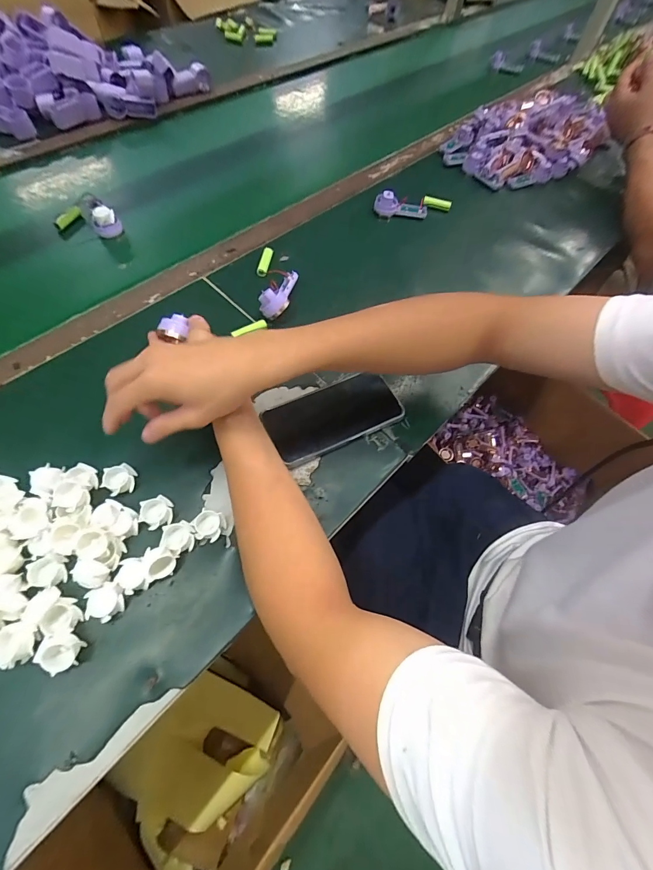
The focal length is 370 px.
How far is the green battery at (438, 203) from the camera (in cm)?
67.5
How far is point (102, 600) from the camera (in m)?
0.325
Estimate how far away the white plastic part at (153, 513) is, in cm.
37.1
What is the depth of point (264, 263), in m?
0.548
